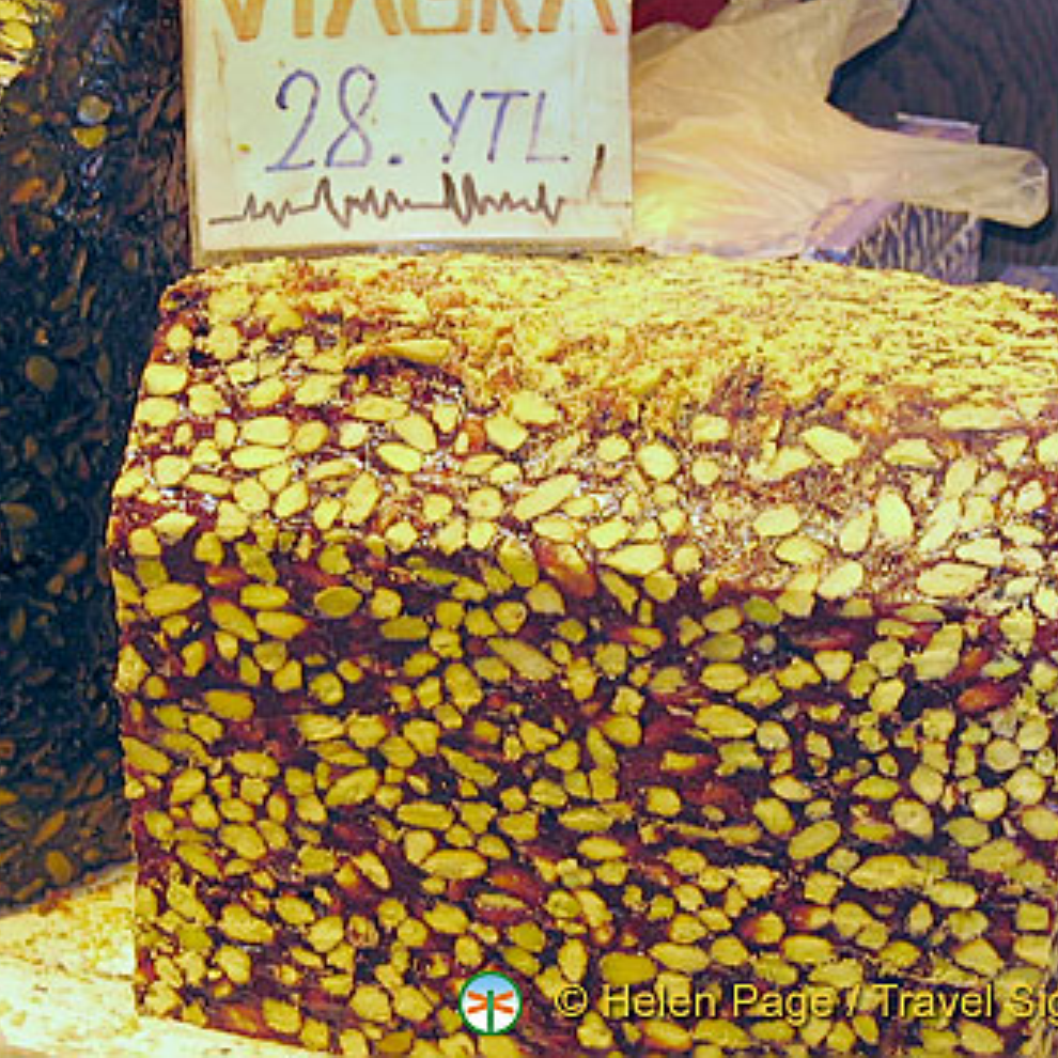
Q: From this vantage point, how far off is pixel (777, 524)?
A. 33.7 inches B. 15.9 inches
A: A.
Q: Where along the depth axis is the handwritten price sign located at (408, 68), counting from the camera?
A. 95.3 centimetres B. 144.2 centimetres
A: A.
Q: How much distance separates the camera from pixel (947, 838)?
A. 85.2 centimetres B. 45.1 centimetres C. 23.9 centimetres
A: A.
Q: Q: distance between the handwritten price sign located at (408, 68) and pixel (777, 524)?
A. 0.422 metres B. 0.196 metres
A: B.
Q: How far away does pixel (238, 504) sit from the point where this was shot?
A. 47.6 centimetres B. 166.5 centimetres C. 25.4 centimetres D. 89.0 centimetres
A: D.
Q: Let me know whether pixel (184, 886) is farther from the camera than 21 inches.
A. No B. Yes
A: B.
